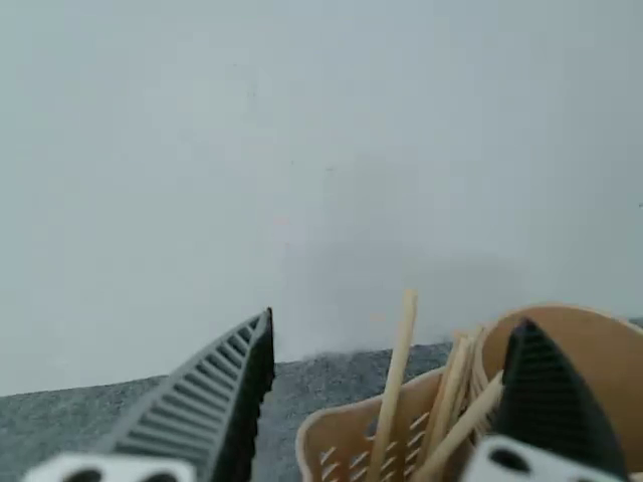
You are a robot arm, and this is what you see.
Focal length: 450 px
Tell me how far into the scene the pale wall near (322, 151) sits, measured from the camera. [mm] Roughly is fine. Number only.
294
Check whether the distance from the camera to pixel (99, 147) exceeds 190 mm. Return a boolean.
True
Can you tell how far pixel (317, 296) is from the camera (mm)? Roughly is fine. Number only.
380
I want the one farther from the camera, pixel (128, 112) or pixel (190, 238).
pixel (190, 238)
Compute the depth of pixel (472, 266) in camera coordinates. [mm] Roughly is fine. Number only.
376
